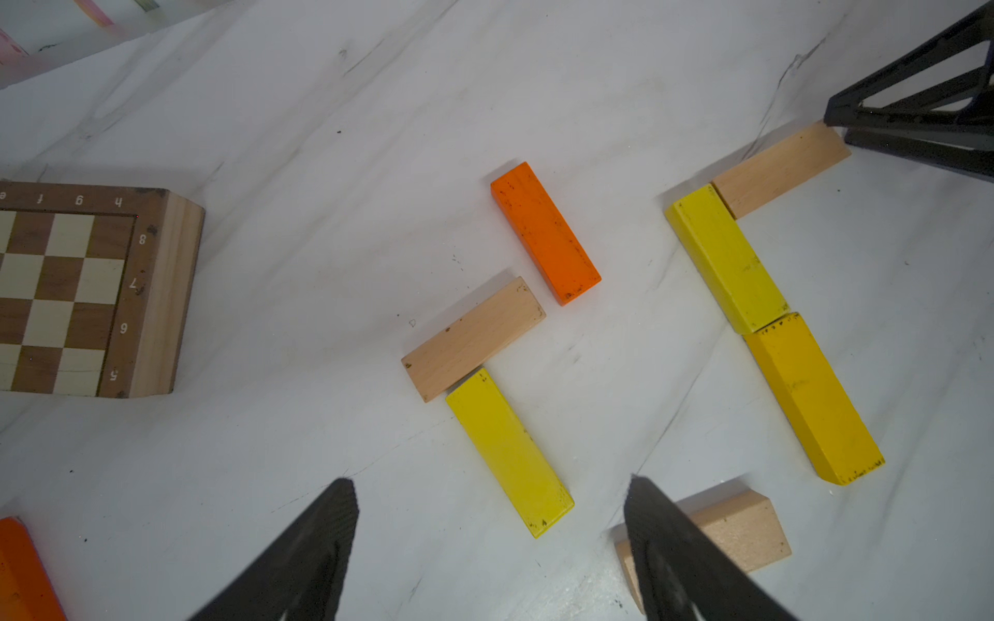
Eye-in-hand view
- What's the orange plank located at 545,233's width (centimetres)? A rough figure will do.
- 3 centimetres
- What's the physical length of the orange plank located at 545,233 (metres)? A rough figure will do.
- 0.09 metres
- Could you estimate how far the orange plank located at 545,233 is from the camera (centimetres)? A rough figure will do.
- 22 centimetres
